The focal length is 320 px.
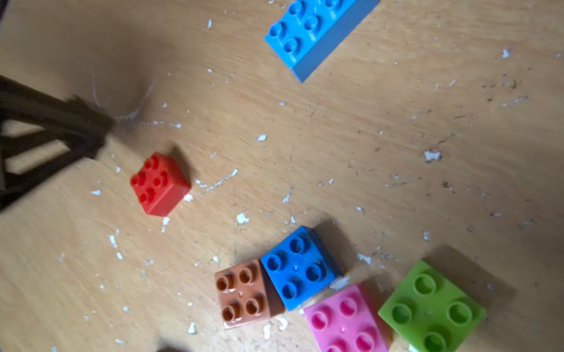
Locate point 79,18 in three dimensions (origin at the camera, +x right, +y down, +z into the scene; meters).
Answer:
(-0.218, -0.157, 0.338)

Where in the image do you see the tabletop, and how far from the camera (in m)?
(536, 111), 0.164 m

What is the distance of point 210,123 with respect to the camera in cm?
24.0

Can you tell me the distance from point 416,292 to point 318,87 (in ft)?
0.413

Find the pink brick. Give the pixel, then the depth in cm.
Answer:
(346, 327), 15.7 cm

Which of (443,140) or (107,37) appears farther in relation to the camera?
(107,37)

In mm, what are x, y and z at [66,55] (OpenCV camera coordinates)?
(-232, -120, 335)

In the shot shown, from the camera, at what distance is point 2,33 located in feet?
1.335

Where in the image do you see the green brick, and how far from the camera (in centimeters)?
(431, 310), 14.5 centimeters

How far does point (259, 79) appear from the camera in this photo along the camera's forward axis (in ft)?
0.757

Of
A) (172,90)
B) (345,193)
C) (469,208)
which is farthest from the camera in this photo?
(172,90)

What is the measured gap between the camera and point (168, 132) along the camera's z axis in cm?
25.5

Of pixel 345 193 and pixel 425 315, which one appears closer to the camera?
pixel 425 315

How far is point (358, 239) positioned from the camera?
0.182 meters

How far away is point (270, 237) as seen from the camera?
0.203 metres

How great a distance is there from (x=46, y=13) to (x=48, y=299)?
30.7cm

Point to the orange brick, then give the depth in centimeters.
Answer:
(246,293), 18.1 centimeters

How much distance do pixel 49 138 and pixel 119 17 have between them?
0.165m

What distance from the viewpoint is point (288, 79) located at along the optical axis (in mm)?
222

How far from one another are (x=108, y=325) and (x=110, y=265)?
0.044m

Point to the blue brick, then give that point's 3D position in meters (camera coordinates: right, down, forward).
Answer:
[300, 266], at (0.009, 0.046, 0.172)

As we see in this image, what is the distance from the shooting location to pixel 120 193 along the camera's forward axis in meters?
0.264
